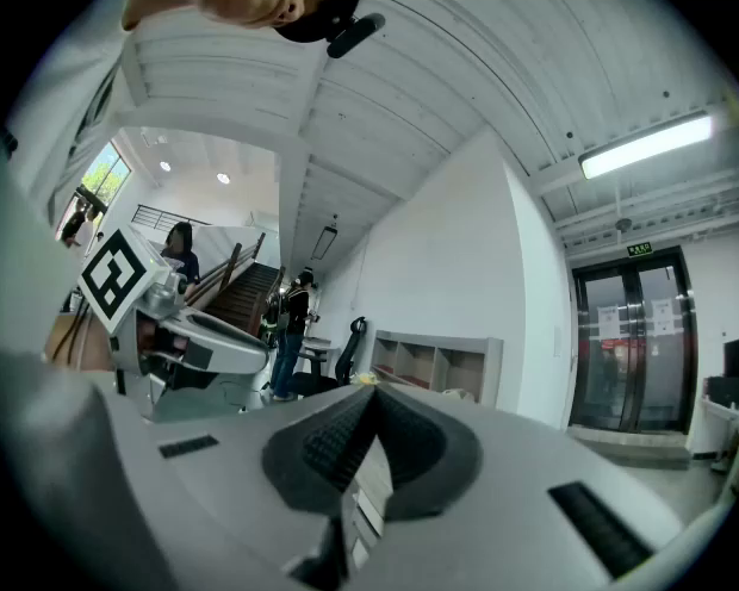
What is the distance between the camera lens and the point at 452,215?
1107mm

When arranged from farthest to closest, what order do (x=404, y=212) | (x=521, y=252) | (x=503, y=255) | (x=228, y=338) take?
(x=404, y=212)
(x=503, y=255)
(x=521, y=252)
(x=228, y=338)

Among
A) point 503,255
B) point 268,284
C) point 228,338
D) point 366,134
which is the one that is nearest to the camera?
point 228,338

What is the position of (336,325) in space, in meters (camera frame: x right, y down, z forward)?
(-0.512, 0.476, 2.780)

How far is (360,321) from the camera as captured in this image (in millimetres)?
1786

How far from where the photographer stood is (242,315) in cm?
380.3

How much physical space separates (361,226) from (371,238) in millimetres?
376

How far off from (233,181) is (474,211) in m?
4.95

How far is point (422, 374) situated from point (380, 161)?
1.86m

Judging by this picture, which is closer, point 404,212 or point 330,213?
point 404,212

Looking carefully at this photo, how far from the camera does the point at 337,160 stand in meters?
1.51

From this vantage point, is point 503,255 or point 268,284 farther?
point 268,284

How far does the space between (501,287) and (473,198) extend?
63.5cm

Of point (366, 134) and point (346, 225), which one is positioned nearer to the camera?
point (366, 134)

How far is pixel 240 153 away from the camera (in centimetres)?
252.0

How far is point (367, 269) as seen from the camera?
227.3 cm

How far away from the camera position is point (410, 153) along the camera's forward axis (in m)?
1.39

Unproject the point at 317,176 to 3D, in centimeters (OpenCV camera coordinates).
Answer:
(-62.4, -141.3, 189.1)

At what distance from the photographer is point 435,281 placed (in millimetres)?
1103

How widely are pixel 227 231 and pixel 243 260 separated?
1564 millimetres

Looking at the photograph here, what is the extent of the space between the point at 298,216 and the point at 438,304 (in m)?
2.66

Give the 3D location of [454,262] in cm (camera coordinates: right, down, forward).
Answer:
(50.2, -19.4, 99.5)

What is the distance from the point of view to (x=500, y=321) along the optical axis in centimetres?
66.1
